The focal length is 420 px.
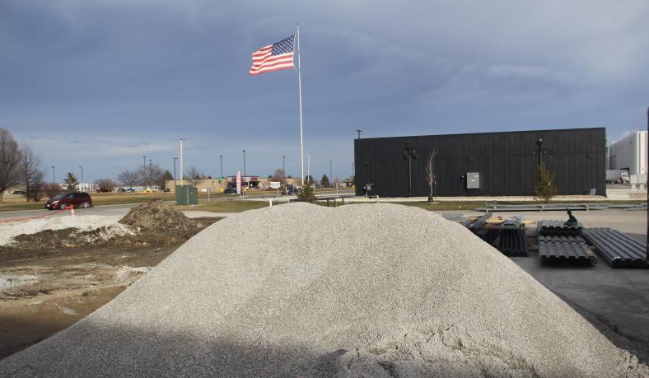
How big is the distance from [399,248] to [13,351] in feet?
16.1

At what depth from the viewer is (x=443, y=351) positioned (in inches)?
145

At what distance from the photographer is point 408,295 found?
178 inches

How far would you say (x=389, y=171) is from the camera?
3769 cm

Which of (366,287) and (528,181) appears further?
(528,181)

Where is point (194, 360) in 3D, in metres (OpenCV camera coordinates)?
(-1.22, 1.62, 3.98)

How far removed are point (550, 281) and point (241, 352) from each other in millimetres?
5995

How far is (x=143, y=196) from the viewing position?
62.4m

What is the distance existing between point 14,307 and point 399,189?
3285 cm

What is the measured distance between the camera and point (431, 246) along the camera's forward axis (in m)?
5.34

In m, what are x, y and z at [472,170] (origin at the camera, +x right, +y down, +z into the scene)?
(12.54, -1.54, 35.78)

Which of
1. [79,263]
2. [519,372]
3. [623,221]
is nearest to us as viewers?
[519,372]

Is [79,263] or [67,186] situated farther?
[67,186]

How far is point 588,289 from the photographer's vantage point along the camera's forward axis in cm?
691

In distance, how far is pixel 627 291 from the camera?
668 cm

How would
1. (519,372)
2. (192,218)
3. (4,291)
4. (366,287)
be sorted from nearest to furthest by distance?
1. (519,372)
2. (366,287)
3. (4,291)
4. (192,218)

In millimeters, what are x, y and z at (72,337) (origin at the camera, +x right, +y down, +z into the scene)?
(-2774, 1629, 4637)

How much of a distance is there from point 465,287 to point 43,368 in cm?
435

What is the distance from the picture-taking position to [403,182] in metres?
37.2

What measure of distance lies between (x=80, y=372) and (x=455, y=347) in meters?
3.49

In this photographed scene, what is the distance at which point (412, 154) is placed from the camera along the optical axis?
121 feet

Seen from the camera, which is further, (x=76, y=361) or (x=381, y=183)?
(x=381, y=183)

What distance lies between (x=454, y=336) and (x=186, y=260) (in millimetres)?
3688
